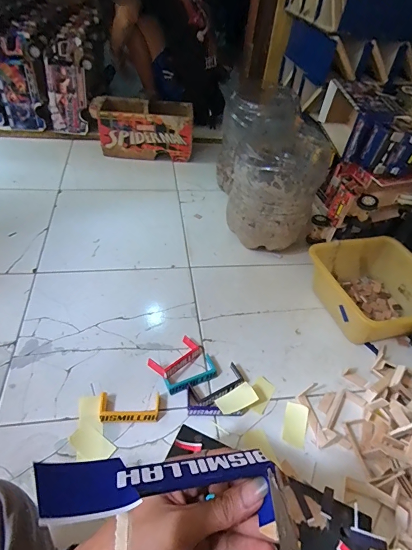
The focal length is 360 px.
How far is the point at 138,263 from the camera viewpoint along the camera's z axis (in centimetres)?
96.6

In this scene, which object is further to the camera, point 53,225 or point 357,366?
point 53,225

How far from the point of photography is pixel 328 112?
1.05 metres

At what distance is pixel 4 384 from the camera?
0.69 metres

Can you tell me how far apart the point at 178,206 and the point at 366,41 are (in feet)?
2.35

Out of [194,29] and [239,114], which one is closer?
[239,114]

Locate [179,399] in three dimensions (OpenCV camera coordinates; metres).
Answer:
(-0.051, 0.242, 0.692)

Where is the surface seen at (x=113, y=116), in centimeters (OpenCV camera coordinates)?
(-32.3, -55.3, 124.2)

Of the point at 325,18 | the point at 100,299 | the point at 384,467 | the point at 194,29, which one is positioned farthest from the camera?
the point at 194,29

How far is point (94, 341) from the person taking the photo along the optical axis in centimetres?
78.0

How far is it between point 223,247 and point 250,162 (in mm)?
253

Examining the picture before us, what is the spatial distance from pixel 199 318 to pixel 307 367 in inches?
10.42

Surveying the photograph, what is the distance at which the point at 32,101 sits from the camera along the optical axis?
1298mm

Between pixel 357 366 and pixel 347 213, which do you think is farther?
pixel 347 213

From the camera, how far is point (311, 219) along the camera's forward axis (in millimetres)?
1025

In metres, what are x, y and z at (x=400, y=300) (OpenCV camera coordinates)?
(0.499, 0.066, 0.914)

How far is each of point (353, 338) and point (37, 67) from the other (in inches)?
52.43

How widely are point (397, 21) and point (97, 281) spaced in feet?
3.57

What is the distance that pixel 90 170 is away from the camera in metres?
1.27

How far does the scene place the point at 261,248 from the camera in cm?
103.0

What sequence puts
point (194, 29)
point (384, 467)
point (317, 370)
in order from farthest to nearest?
point (194, 29)
point (317, 370)
point (384, 467)

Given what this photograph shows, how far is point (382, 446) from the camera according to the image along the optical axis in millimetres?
636

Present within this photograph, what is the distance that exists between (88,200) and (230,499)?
1.04m
